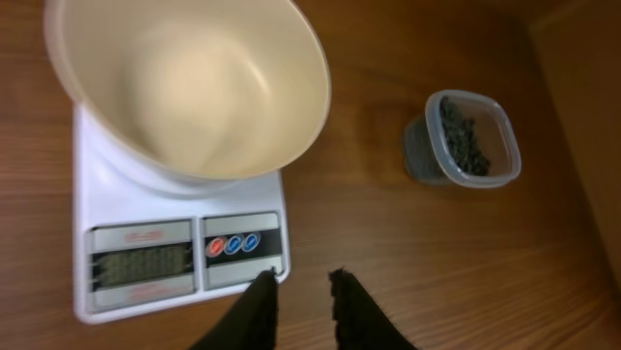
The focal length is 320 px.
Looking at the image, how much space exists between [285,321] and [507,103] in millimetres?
585

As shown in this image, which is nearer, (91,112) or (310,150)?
(91,112)

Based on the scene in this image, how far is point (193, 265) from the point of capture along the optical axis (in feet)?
0.777

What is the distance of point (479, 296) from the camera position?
0.416 m

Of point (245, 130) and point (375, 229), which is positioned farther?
point (375, 229)

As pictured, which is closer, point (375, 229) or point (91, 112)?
point (91, 112)

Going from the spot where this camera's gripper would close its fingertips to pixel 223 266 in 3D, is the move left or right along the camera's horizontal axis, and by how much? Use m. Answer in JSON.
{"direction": "left", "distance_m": 0.068}

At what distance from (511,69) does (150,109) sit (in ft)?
2.334

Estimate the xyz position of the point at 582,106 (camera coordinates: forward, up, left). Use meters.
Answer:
(0.686, 0.152, -0.598)

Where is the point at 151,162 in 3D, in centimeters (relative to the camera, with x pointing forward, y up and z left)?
(16.7, 0.7, 8.5)

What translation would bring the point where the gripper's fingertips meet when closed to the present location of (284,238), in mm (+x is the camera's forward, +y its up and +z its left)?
(182, -21, 22)

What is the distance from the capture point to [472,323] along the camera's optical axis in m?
0.395

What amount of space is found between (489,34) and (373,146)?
1.537 feet

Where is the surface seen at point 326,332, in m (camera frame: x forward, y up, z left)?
(0.295, -0.148, -0.014)

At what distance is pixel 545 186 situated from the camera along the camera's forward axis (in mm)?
590

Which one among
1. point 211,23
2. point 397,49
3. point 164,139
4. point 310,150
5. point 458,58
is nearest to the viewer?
point 164,139

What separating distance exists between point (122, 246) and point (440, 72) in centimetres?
50.4

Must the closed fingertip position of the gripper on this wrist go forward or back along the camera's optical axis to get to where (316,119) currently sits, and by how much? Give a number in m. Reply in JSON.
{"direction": "forward", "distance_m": 0.130}

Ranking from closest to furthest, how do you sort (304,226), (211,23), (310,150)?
(211,23)
(304,226)
(310,150)

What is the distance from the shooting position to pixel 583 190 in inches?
26.58

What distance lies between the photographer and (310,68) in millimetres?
245

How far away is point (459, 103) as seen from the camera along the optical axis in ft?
1.303

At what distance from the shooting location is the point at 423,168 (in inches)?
14.90

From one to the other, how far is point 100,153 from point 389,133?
319 mm

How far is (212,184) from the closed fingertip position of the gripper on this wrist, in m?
0.162

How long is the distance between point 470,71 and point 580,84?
0.333m

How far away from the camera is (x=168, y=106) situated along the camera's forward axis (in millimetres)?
238
